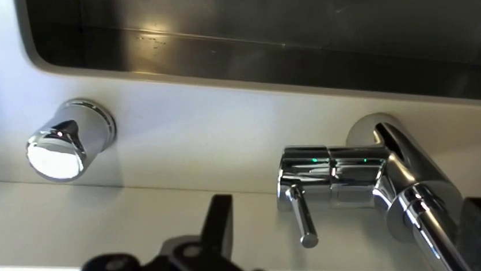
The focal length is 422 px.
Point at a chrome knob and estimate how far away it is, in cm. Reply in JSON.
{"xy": [70, 142], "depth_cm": 28.7}
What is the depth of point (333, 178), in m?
0.298
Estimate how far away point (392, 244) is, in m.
0.347
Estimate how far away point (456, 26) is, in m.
0.500
